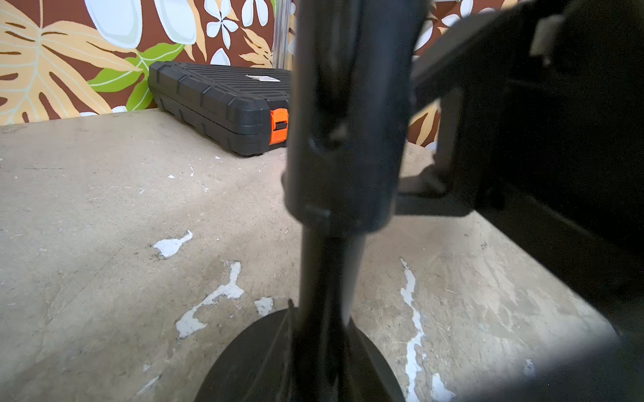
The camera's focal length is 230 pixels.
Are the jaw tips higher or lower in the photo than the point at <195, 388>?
higher
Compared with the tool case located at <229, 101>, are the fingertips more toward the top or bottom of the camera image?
bottom
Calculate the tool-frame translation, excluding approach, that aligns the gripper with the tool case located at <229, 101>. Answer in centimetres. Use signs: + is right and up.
[-12.4, 5.9]
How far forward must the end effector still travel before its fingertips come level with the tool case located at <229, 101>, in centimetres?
26.9
